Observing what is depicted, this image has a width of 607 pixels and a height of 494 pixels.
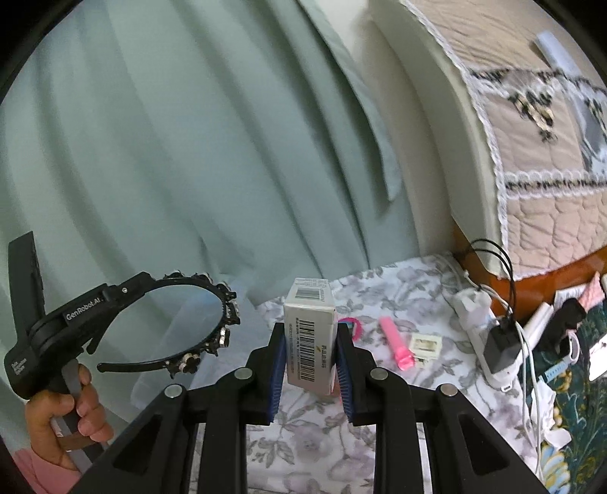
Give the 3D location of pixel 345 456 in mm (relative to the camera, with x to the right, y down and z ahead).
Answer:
(53, 263, 243)

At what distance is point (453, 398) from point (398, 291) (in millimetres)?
421

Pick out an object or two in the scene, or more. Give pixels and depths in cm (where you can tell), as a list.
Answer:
- grey-and-white floral cloth (383,300): 45.6 cm
- white power strip (501,379)
- barcoded white box (312,334): 10.4 cm
- pink tube (397,343): 33.5 cm
- black jewelled headband (182,323): 47.3 cm
- small cream square packet (426,345): 30.7 cm

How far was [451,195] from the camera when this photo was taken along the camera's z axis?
35.0 cm

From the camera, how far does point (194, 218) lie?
0.48 metres

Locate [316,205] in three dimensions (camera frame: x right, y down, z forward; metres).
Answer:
(0.015, -0.116, 0.426)

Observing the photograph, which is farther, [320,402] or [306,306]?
[320,402]

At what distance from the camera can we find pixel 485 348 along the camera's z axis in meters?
0.23

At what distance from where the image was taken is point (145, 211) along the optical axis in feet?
1.45

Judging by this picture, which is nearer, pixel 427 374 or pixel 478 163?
pixel 478 163

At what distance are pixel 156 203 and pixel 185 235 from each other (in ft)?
0.38

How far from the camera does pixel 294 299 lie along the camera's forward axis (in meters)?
0.11

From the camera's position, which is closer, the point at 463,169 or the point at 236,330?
the point at 463,169

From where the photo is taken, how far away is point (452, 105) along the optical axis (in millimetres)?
193

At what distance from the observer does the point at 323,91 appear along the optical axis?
288 millimetres

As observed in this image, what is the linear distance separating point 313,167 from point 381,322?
0.30 meters

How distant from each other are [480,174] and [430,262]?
0.927 ft

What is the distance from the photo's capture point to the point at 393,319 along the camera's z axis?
16.00 inches
